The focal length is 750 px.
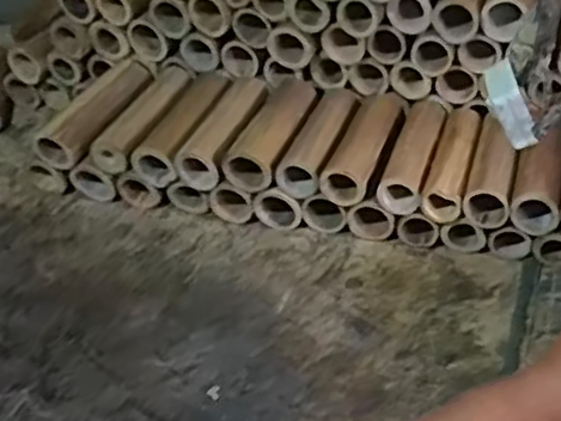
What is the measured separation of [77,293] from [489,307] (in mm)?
465

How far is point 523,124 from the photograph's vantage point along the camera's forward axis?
48.9 centimetres

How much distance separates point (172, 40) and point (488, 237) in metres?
0.51

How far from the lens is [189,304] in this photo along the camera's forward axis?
87.8 centimetres

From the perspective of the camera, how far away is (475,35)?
873mm

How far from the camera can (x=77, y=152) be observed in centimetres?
101.4

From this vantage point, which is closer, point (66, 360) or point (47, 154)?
point (66, 360)

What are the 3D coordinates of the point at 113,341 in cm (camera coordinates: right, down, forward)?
(-16.8, 14.0, 85.3)

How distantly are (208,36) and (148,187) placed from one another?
8.51 inches

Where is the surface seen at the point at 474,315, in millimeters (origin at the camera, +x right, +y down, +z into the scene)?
(209, 113, 789)

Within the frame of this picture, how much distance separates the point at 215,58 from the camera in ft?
3.50

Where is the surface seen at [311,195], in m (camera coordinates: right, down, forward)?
(0.041, -0.017, 0.904)

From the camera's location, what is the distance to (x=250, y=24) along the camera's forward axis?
3.298 ft

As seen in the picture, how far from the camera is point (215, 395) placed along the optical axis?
2.534ft

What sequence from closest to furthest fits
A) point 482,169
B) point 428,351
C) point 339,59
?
point 428,351 < point 482,169 < point 339,59

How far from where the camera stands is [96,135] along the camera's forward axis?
1019 millimetres

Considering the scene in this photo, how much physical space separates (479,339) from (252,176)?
341 millimetres

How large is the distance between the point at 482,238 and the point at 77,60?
638 millimetres

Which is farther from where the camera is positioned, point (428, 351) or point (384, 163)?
point (384, 163)

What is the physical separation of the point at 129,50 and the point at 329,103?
29.7 centimetres

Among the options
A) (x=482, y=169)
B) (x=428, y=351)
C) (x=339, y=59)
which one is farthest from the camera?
(x=339, y=59)

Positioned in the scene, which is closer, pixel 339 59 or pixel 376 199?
pixel 376 199

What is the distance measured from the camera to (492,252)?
85.7cm
